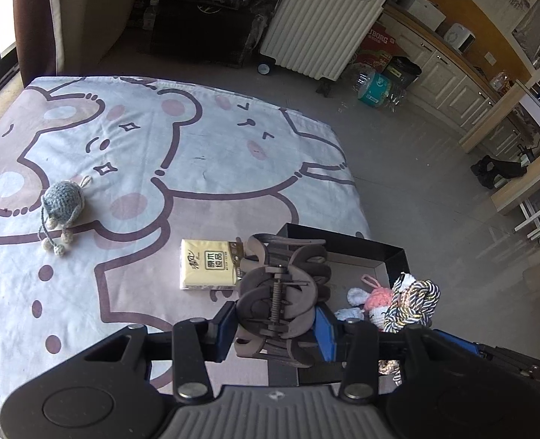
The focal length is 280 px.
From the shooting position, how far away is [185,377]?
6.3 centimetres

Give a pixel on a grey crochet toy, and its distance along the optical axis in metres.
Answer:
(60, 204), 0.251 metres

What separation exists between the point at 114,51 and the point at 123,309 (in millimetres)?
1013

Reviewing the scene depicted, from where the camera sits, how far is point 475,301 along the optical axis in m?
0.793

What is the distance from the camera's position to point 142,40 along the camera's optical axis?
0.792 m

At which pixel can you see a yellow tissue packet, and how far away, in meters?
(209, 266), 0.302 meters

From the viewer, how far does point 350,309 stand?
1.082ft

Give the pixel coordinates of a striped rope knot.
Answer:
[412, 300]

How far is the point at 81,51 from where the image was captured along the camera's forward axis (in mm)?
507

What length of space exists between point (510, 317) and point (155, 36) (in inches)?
71.51

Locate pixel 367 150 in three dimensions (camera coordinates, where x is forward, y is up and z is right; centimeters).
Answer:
(98.7, 26.1, 36.1)

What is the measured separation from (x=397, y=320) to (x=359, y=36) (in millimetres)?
1066

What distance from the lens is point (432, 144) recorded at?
1.361m

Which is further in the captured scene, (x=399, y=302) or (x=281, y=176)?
(x=281, y=176)

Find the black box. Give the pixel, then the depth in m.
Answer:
(393, 260), 0.392 m

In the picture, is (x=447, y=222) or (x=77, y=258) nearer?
(x=77, y=258)

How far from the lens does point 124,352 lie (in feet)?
0.255

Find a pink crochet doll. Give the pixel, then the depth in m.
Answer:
(378,300), 0.336 m

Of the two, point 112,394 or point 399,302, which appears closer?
point 112,394

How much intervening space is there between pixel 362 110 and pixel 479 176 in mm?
1019

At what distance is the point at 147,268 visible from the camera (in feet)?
0.976

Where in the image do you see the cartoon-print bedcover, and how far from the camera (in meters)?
[133,149], 0.383 meters

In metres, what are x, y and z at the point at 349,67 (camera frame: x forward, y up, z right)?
(1.251, 0.786, 0.397)
